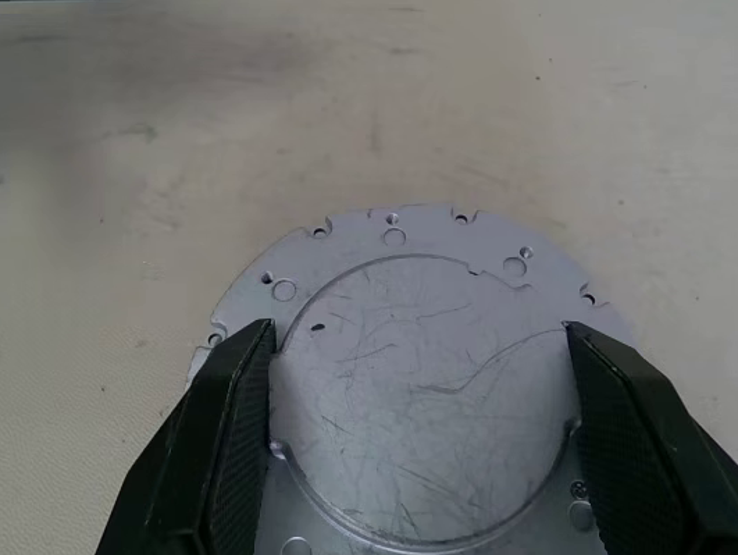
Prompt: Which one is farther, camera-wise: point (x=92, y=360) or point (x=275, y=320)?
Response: Point (x=92, y=360).

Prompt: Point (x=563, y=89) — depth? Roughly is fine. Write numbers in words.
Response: Seventeen centimetres.

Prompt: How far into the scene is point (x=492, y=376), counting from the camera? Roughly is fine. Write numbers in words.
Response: Ten centimetres.

